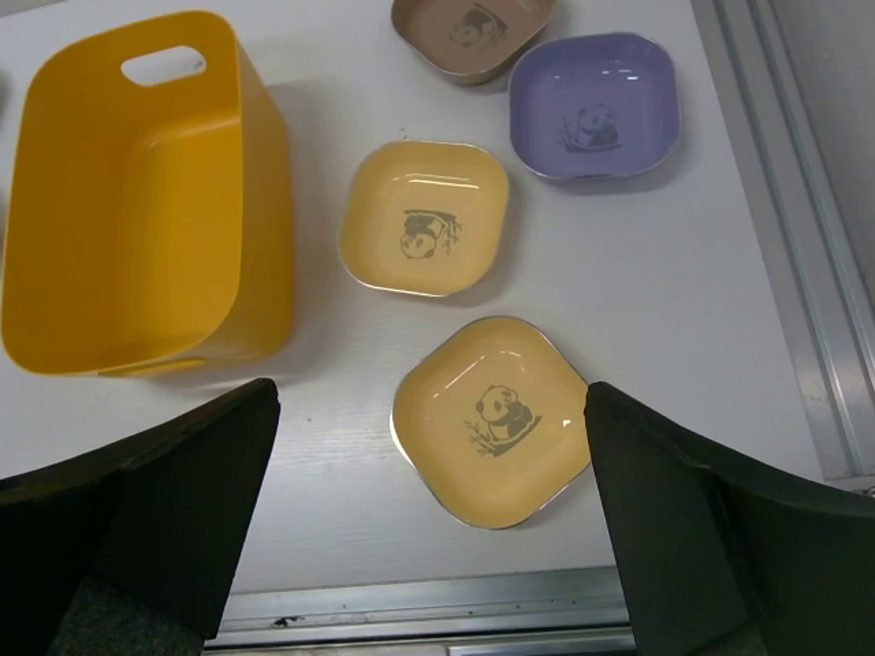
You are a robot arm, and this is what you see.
**Question:** From the wrist camera view, is the lilac plate at [594, 99] on the gripper's left side?
**Answer:** no

**Question:** From the wrist camera view, is the pale yellow plate at [487, 413] on the gripper's left side?
**Answer:** no

**Question:** please estimate depth for the lilac plate at [594, 99]
I need it in m.
**Answer:** approximately 0.502 m

**Question:** Along the viewing direction, how far away is the pale yellow plate at [487, 413] (m)?
**Answer:** approximately 0.446 m

